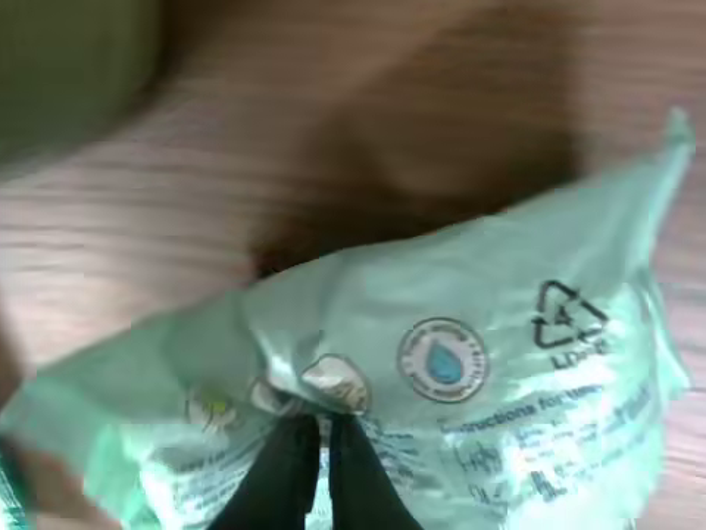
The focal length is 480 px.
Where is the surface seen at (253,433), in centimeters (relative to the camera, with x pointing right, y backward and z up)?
(-1.8, -8.7, -3.1)

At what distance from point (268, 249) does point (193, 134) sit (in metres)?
0.029

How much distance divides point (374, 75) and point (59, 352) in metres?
0.114

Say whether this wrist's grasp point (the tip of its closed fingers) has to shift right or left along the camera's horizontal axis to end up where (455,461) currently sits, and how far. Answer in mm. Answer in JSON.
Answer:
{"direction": "right", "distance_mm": 26}

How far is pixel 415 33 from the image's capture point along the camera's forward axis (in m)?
0.085

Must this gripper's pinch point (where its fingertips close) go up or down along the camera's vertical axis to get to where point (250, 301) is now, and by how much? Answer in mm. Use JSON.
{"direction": "up", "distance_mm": 28}

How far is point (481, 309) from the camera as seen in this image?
81 mm

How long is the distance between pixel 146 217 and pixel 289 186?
0.118ft

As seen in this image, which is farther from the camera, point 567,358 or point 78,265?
point 78,265

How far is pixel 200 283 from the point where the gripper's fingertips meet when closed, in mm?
46

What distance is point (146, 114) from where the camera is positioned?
0.098 metres

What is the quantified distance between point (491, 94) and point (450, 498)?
73 millimetres

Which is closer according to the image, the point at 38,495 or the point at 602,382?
the point at 602,382

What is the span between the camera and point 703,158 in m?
0.088

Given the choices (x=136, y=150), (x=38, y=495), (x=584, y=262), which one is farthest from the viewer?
(x=38, y=495)

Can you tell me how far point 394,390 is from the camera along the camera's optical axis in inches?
3.29

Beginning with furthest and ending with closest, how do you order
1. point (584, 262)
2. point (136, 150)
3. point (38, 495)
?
point (38, 495)
point (136, 150)
point (584, 262)

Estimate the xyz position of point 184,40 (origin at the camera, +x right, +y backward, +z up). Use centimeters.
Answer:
(-3.3, -9.0, 4.4)

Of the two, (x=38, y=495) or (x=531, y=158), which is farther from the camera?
(x=38, y=495)

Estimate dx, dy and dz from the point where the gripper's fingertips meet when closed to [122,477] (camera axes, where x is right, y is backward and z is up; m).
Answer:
(-0.040, -0.002, -0.010)

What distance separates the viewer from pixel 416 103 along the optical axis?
0.296 feet

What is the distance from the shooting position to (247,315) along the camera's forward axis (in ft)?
0.291

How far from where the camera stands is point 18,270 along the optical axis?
120 mm

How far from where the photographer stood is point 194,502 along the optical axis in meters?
0.090

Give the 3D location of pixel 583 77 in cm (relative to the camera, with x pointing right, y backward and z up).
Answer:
(4.0, -8.5, 3.2)

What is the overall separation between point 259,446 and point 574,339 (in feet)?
0.190

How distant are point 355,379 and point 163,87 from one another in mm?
69
